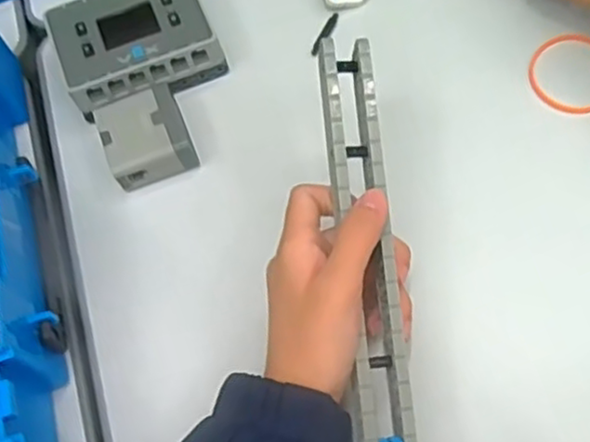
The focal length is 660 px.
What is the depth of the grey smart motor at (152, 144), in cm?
42.0
